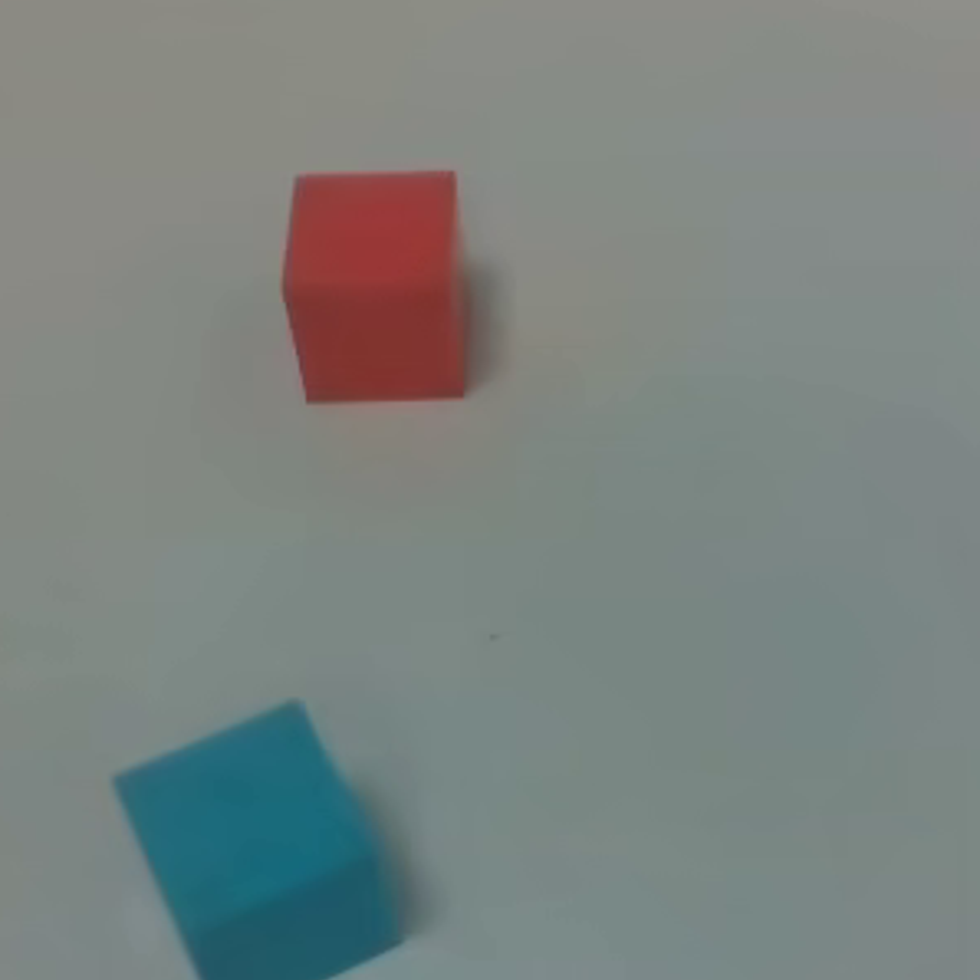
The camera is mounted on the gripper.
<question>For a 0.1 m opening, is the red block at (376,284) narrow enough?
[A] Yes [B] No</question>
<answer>[A]</answer>
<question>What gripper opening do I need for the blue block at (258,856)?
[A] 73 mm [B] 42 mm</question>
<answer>[B]</answer>
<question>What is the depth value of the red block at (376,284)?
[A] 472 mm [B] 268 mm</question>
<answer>[A]</answer>
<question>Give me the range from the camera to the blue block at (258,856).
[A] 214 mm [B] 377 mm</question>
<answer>[B]</answer>
